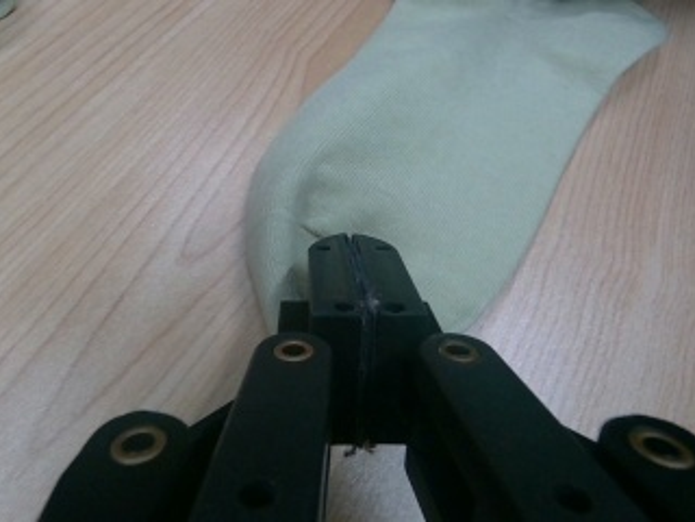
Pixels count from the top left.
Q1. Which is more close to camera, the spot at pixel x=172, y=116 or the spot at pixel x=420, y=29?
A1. It looks like the spot at pixel x=172, y=116 is nearer.

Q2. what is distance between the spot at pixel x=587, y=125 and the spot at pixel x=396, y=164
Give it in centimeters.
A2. Around 7.8 cm.

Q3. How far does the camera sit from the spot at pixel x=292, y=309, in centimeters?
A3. 8.3 cm or so.

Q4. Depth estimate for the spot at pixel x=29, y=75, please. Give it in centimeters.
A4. Roughly 13.0 cm from the viewpoint.

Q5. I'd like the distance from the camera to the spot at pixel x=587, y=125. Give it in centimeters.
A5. Roughly 15.9 cm from the viewpoint.

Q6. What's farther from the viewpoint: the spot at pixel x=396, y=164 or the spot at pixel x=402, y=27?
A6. It would be the spot at pixel x=402, y=27.

